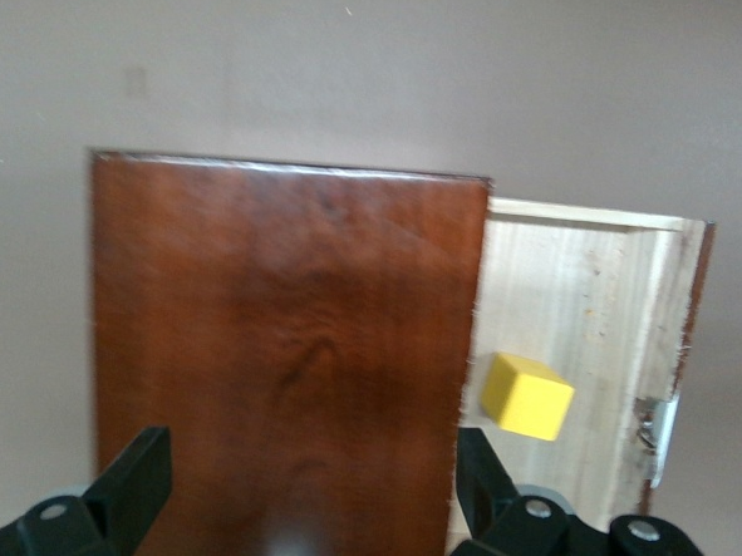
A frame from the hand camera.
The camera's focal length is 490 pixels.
Which way should I slide the picture under the crop box to centre the drawer at 594,294, right or left? Left.
If I slice the image with a vertical cut through the gripper, which piece, left or right, would not contain the block at 526,395? Left.
